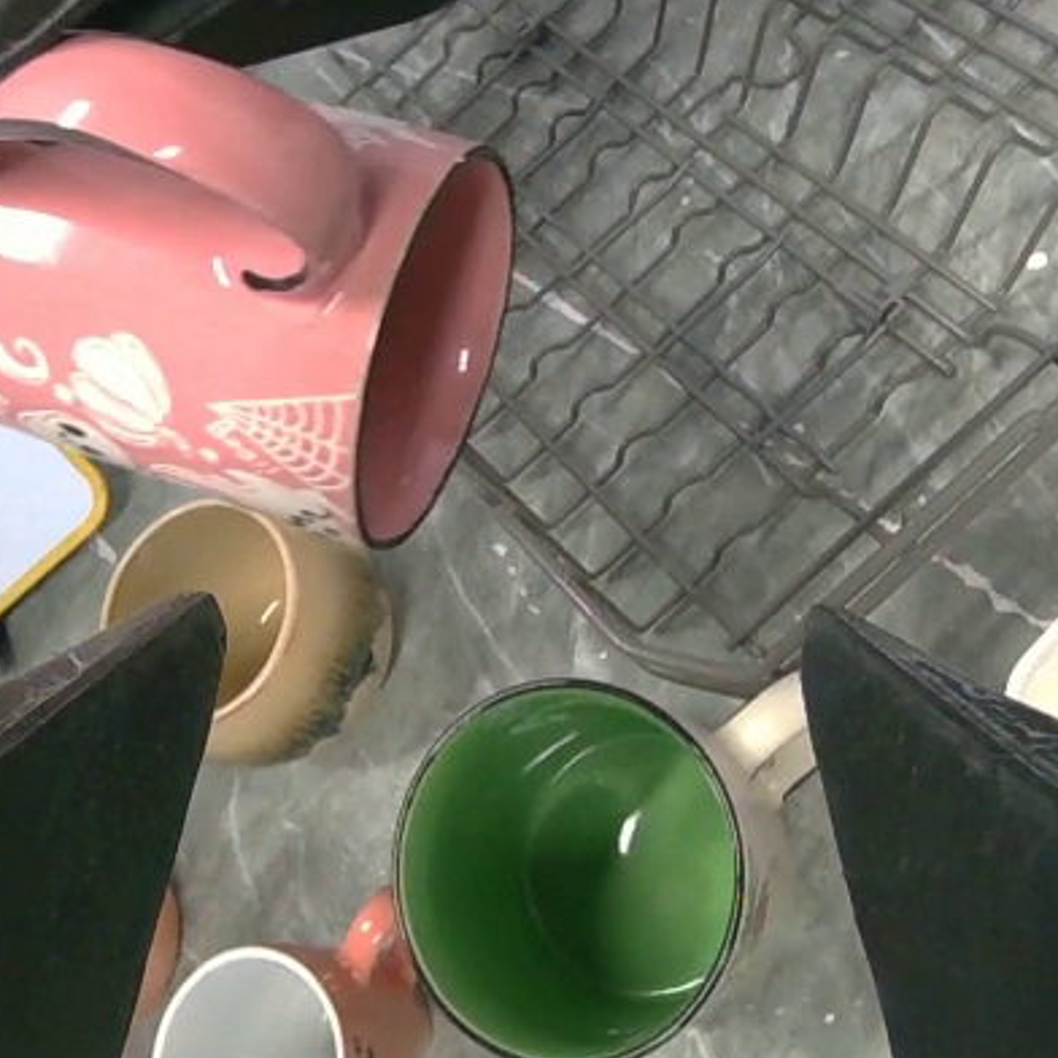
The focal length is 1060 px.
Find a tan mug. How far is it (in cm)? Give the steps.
Pixel: (300, 600)
Edge pixels: (172, 514), (342, 724)
Size in the image = sqrt((342 - 172)^2 + (724 - 514)^2) = 270 px
True size ≈ 10.2 cm
Depth = focal length * true size / size in the image = 1060 * 10.2 / 270 = 40.0 cm
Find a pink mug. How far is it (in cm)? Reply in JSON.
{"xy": [211, 282], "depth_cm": 17.7}
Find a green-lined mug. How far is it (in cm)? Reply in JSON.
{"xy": [589, 848], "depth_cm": 38.7}
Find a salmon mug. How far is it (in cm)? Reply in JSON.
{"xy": [284, 1037], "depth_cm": 38.3}
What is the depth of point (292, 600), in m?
0.367
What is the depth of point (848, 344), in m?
0.420
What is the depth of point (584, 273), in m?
0.471
